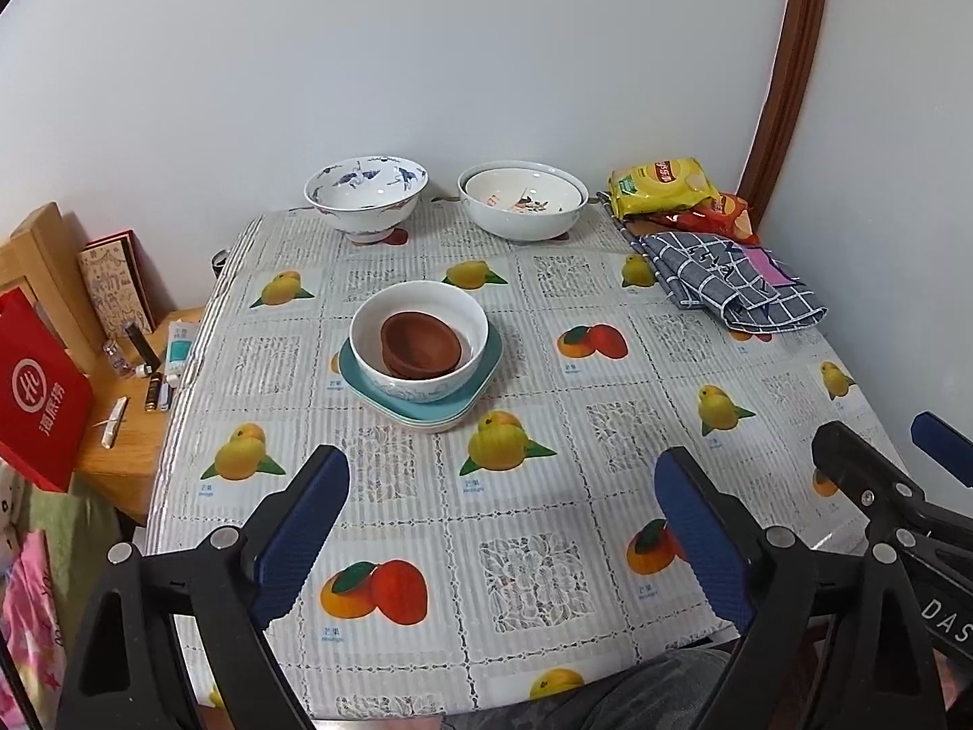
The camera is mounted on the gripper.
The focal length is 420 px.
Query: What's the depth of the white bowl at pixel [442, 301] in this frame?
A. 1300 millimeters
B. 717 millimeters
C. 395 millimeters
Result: C. 395 millimeters
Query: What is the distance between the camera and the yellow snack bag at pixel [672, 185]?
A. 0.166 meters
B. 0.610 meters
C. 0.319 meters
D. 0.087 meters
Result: B. 0.610 meters
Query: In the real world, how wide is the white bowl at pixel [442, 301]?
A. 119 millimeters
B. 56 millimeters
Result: A. 119 millimeters
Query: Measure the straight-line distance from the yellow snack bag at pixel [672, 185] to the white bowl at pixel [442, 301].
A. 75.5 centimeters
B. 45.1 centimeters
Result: B. 45.1 centimeters
